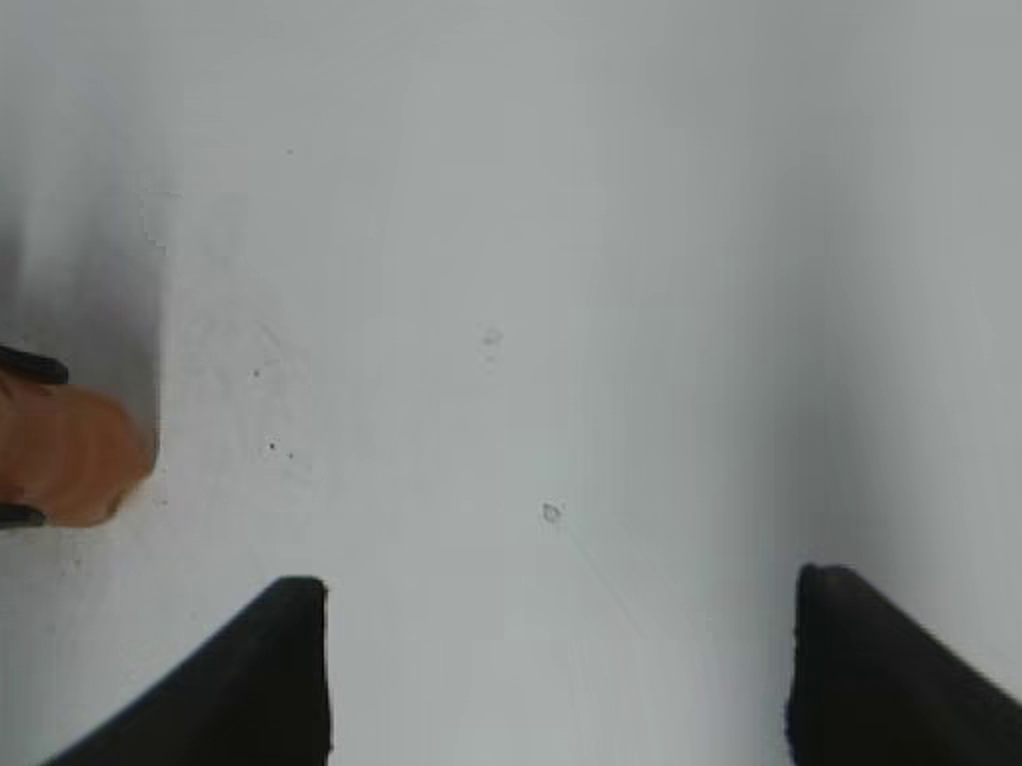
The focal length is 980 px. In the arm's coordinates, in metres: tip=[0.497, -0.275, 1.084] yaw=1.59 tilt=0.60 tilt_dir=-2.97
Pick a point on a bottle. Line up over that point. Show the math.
Bottle: pixel (51, 449)
Spot straight below the gripper: (623, 617)
Error right in the picture ~ -0.217 m
Error up in the picture ~ 0.066 m
Picture right, in the arm's axes = (cos(yaw), sin(yaw)) = (cos(1.59), sin(1.59)) = (-0.019, 1.000)
Picture up, in the arm's axes = (-sin(yaw), cos(yaw)) = (-1.000, -0.019)
Move = error right * picture right + error up * picture up = -0.217 * (-0.019, 1.000) + 0.066 * (-1.000, -0.019) = (-0.062, -0.218) m
New position = tip + move = (0.497, -0.275) + (-0.062, -0.218) = (0.435, -0.493) m
Length of the move = sqrt((-0.062)**2 + (-0.218)**2) = 0.227 m
Lined up already (within 0.02 m)? 0.227 >= 0.02, so no
